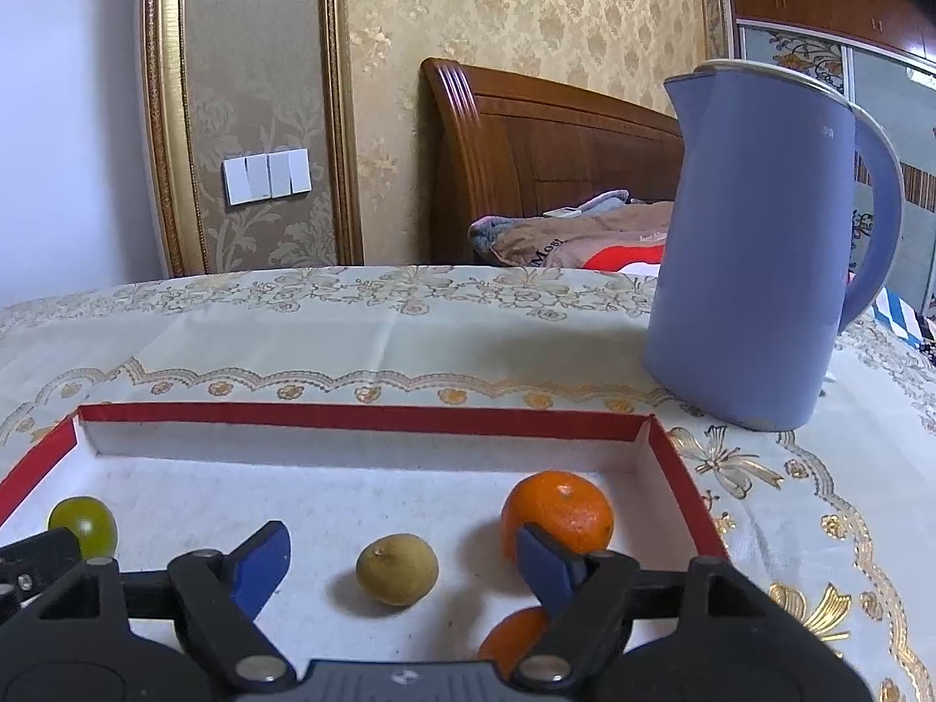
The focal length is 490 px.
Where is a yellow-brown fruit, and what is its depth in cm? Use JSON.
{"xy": [397, 569], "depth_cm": 16.5}
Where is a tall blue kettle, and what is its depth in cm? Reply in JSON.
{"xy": [761, 247], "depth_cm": 22.0}
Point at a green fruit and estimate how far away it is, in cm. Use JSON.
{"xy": [82, 525], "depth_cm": 17.4}
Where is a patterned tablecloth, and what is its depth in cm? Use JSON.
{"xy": [351, 338], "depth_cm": 38.1}
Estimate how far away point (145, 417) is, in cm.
24.1
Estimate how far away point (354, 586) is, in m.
0.183
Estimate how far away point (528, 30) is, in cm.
107.5
